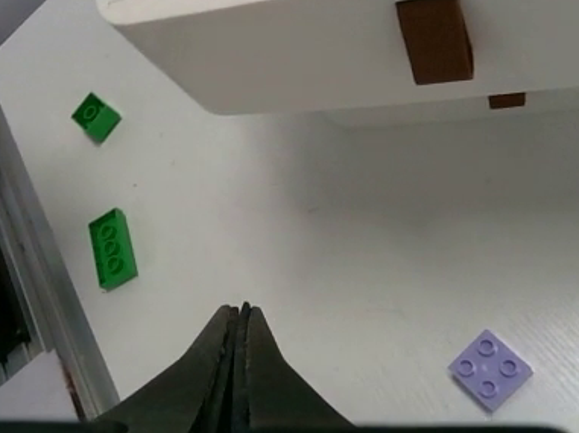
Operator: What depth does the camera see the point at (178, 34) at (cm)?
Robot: about 23.6 cm
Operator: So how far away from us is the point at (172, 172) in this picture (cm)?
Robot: about 50.6 cm
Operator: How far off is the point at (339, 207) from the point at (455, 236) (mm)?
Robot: about 84 mm
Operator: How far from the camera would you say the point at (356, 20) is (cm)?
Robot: about 21.1 cm
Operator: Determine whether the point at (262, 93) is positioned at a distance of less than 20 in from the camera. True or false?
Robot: true
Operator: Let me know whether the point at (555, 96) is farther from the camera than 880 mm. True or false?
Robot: false
